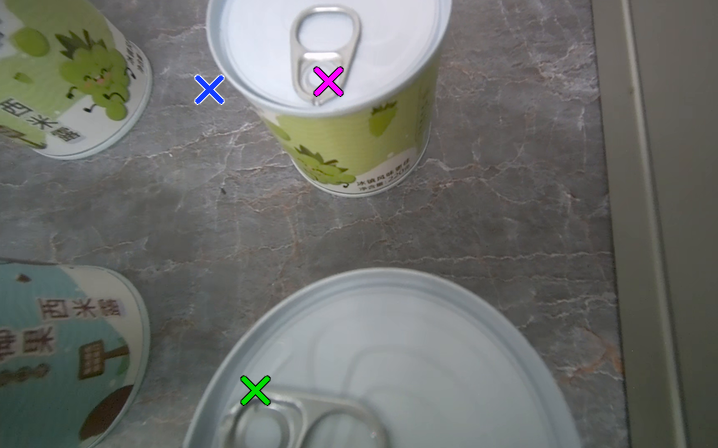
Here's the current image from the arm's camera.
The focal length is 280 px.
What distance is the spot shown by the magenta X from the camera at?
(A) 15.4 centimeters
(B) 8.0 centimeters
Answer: B
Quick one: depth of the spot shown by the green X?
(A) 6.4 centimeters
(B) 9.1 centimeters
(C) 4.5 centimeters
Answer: A
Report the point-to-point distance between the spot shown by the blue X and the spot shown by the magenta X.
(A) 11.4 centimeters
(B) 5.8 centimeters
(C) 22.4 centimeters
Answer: A
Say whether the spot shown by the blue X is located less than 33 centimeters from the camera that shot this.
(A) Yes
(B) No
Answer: A
